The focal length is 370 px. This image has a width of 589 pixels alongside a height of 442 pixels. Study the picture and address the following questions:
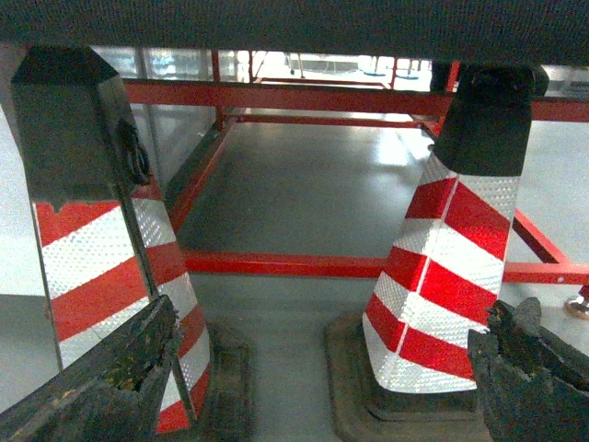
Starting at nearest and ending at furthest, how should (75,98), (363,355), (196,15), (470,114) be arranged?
(196,15) < (75,98) < (470,114) < (363,355)

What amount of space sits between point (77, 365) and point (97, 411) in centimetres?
1.2

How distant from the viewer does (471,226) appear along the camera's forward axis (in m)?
0.537

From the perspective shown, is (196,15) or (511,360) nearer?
(511,360)

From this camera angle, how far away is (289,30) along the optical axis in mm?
130

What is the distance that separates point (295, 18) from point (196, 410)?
2.055 ft

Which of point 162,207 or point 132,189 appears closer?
point 132,189

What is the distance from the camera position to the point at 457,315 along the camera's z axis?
604 millimetres

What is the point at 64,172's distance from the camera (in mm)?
405

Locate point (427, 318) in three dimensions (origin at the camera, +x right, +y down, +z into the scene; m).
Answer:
(0.202, 0.144, 0.604)

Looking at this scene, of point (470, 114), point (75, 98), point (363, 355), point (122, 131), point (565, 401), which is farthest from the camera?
point (363, 355)

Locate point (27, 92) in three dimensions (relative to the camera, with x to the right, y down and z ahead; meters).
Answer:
(-0.273, -0.136, 0.368)

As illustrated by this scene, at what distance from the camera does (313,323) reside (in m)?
0.930

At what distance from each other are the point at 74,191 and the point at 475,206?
51.2cm

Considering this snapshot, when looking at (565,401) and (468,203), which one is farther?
(468,203)

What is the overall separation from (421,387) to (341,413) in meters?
0.161

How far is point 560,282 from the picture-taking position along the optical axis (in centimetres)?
93.5

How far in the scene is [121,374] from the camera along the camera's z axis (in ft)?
0.244

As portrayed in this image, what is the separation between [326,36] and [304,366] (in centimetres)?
78.6

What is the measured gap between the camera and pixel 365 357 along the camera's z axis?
0.794 m

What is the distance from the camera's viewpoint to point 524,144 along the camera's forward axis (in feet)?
1.629

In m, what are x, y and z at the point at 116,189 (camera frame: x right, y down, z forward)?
(-0.210, -0.046, 0.418)

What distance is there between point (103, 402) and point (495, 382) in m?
0.087
